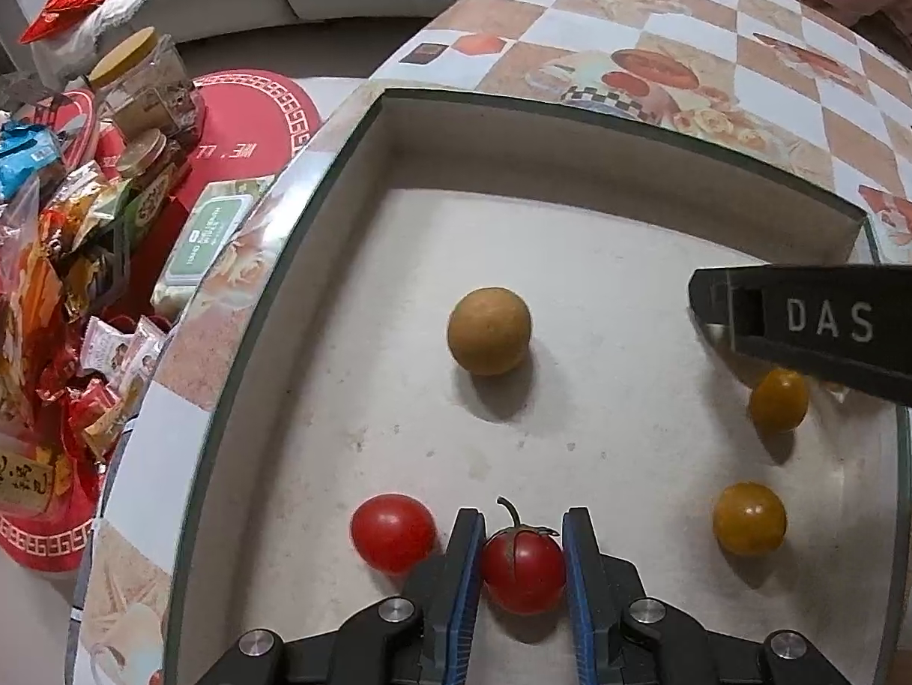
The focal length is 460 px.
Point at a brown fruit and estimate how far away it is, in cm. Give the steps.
Position in the image: (489, 328)
Edges: (489, 287), (489, 375)
Apparent size = 375 − 287 = 88 px
Actual size ≈ 2.6 cm
Depth = focal length × actual size ÷ apparent size = 460 × 2.6 ÷ 88 = 13.6 cm
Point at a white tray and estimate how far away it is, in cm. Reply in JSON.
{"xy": [452, 193], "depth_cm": 17.2}
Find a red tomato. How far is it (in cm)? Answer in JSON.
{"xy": [393, 532], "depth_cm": 11.2}
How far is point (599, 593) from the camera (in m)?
0.086
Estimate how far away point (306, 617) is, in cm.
12.1
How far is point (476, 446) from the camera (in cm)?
14.0
